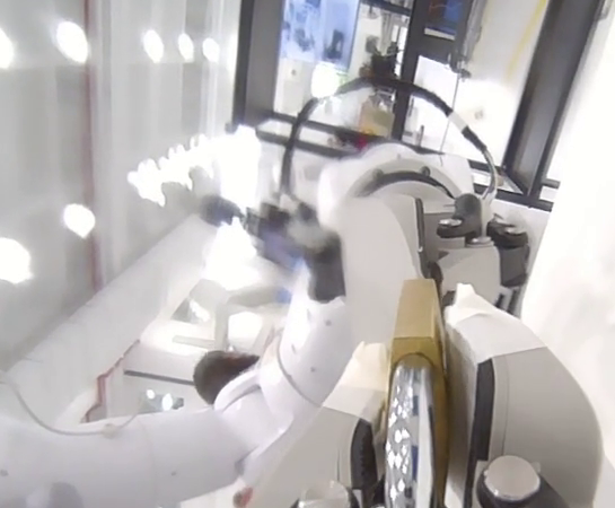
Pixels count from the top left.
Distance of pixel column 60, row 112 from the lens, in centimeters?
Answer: 539.0 cm
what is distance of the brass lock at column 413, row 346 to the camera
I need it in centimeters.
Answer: 10.5 cm
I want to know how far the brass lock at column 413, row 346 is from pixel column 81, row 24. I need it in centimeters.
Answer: 589.7 cm
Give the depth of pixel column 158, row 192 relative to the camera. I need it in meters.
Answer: 6.232 m
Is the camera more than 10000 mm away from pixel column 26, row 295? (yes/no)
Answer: no
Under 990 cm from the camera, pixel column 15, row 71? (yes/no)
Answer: yes
